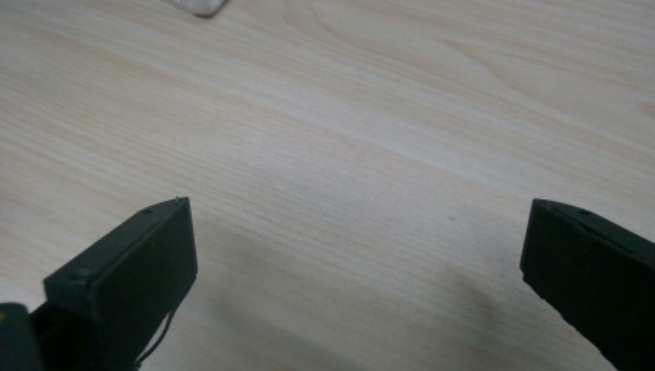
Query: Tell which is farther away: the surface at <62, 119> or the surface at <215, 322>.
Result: The surface at <62, 119>.
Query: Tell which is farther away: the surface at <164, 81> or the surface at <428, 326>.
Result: The surface at <164, 81>.
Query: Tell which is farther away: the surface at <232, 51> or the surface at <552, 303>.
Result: The surface at <232, 51>.
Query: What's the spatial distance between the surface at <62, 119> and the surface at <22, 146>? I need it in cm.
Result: 1.6 cm.
